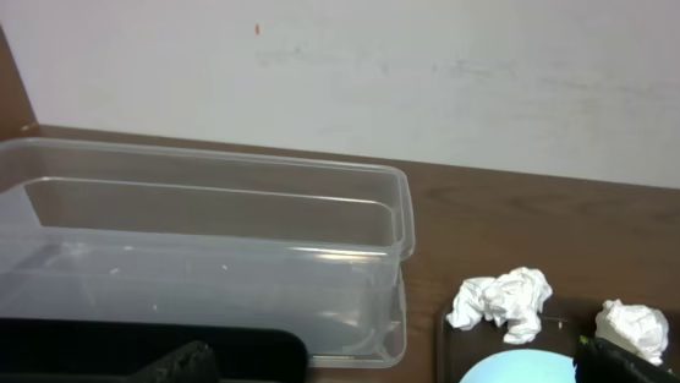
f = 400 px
Operator: Where is the bowl located at (522,378) left-right relative to the gripper fingers, and how far? No need to be exact.
Robot: Right by 8 cm
Operator: how far ahead of the gripper tips is the bowl located at (522,378) along its axis
No need to be exact.
Robot: 11 cm
Operator: From the wrist camera's point of view, how high or low is the bowl located at (522,378) relative to the gripper's aim? No need to be exact.
Robot: Down by 13 cm
